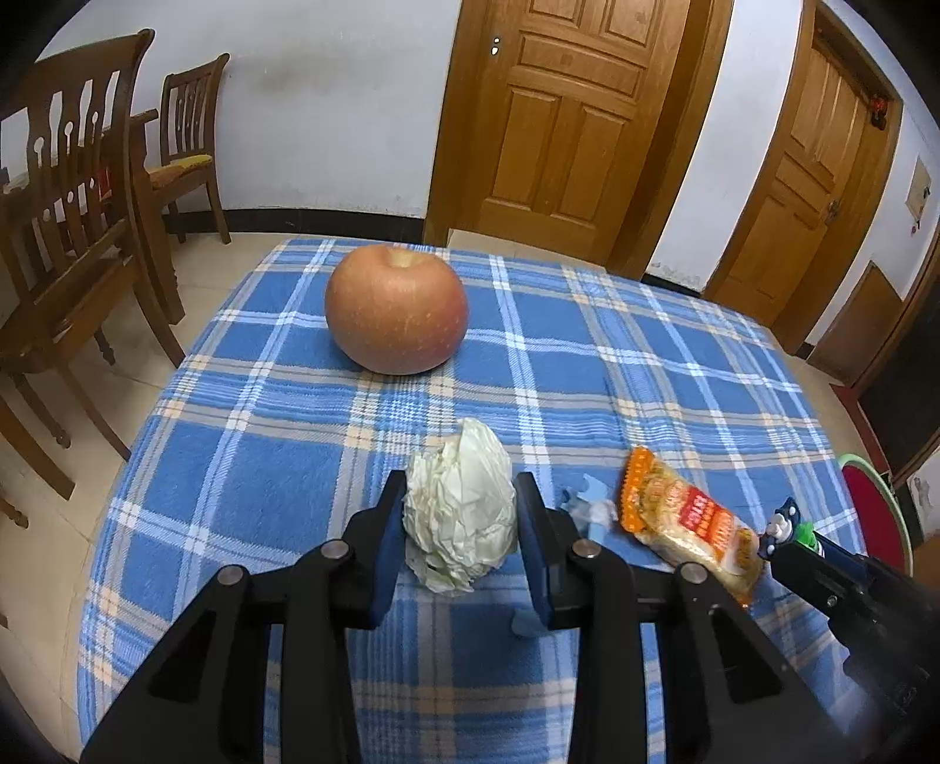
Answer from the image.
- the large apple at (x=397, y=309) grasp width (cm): 7.3
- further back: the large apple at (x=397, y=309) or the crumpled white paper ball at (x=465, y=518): large apple
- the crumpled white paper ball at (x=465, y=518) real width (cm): 3.3
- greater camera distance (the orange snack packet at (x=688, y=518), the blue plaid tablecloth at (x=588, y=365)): blue plaid tablecloth
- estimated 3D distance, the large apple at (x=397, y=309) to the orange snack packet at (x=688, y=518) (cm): 16.5
